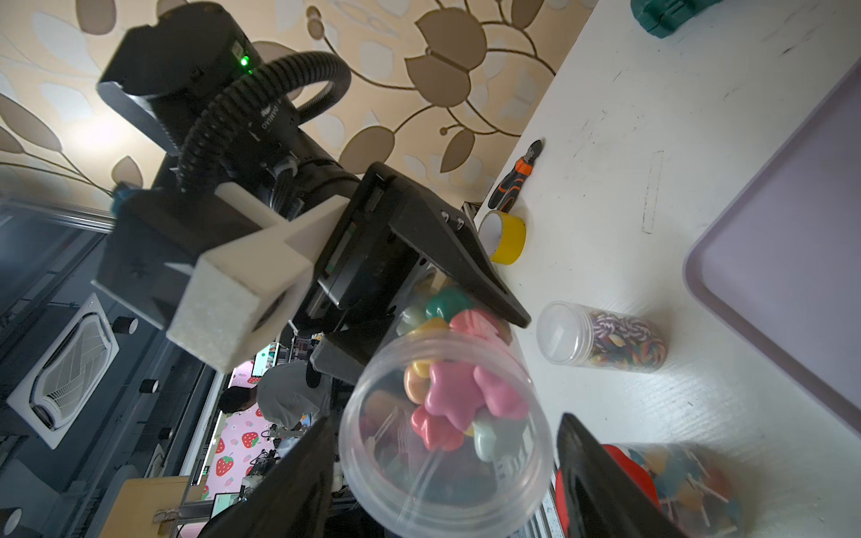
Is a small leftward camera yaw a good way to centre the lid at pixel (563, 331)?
No
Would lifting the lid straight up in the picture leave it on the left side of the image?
No
